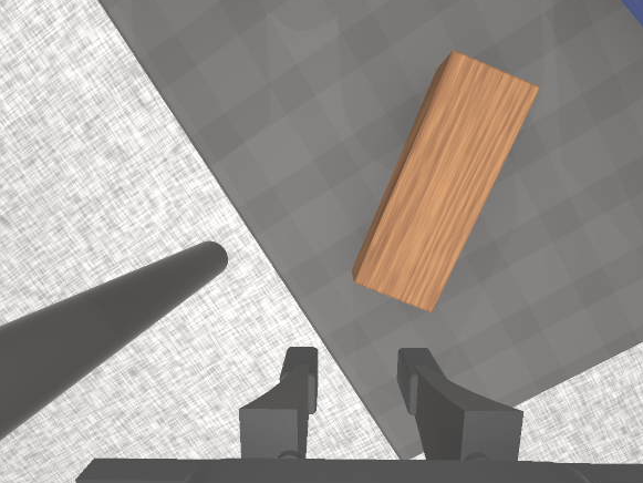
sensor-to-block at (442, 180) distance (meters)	0.134
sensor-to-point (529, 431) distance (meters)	0.881
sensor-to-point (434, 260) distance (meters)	0.139
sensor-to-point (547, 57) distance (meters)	0.146
